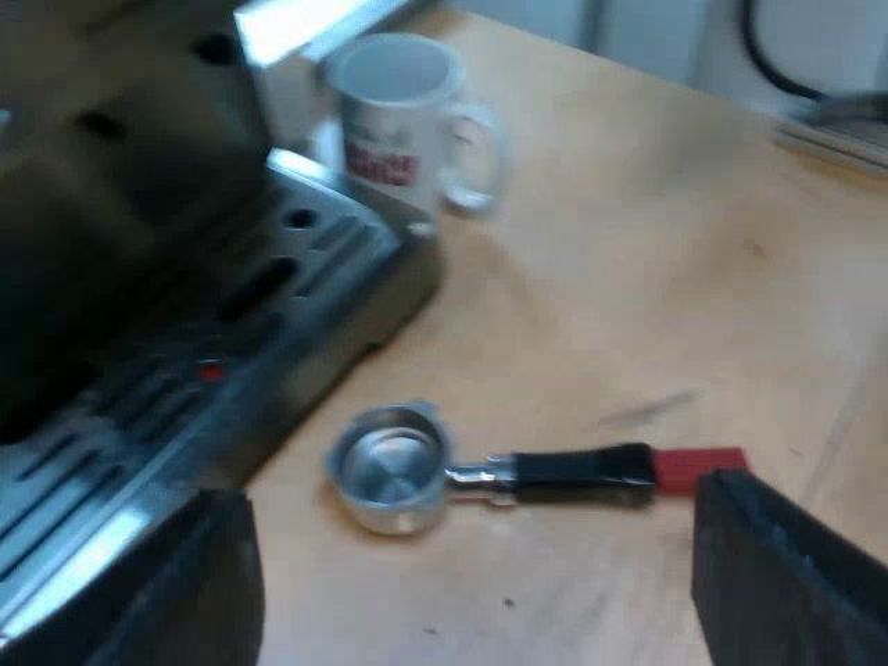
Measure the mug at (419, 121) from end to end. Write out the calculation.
Physical size ≈ 11.1 cm
Edge pixels: (402, 33), (437, 205)
Size in the image = sqrt((437 - 402)^2 + (205 - 33)^2) = 176 px
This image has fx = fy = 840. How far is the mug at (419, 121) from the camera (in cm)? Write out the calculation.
Depth = focal length * physical size / size in the image = 840 * 11.1 / 176 = 53.0 cm
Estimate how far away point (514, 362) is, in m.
0.495
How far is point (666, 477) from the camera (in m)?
0.417
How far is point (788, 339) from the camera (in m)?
0.507
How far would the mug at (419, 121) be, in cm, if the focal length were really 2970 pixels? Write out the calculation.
Depth = focal length * physical size / size in the image = 2970 * 11.1 / 176 = 187.3 cm
